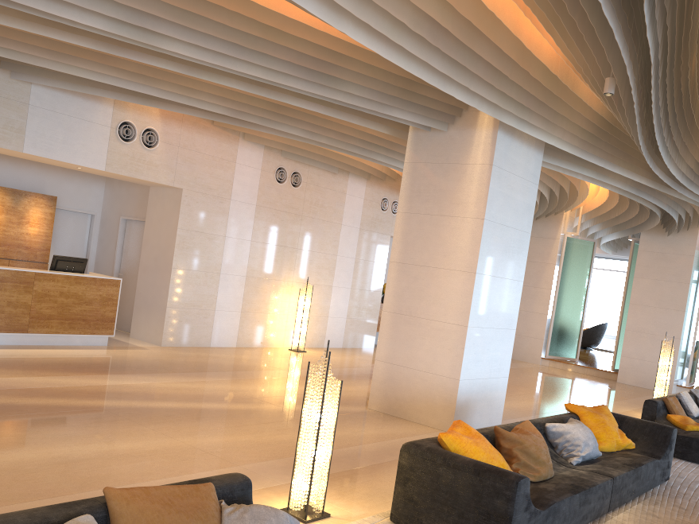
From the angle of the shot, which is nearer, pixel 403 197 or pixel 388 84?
pixel 388 84

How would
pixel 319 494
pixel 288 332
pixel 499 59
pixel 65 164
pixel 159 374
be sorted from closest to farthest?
pixel 319 494, pixel 499 59, pixel 159 374, pixel 65 164, pixel 288 332

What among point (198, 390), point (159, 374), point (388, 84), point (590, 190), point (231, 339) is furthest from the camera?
point (590, 190)

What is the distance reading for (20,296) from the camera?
32.2 feet

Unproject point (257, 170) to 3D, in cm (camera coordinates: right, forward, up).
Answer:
(-165, 1283, 163)

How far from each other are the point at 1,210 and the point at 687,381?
14.2m

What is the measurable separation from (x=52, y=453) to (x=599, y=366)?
49.3 ft

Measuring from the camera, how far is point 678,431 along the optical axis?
851cm

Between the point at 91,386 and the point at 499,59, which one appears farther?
the point at 91,386

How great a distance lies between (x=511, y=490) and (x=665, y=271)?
13179 millimetres

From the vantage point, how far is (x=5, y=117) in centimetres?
945

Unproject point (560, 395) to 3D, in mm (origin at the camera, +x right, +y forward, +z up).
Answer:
(3821, 12537, -2421)

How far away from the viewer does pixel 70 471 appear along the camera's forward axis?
501cm

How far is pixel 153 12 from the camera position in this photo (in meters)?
6.40

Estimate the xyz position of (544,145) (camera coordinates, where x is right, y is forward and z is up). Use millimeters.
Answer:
(2493, 9014, 1482)

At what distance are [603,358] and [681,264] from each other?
570 centimetres

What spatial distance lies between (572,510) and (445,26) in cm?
387

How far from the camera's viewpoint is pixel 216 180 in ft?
39.9

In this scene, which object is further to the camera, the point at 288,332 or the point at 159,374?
the point at 288,332

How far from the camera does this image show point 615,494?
18.7ft

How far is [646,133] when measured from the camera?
7.81 m

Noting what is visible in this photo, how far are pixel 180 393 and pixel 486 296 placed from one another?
3749 mm

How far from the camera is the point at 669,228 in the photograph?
15.1m
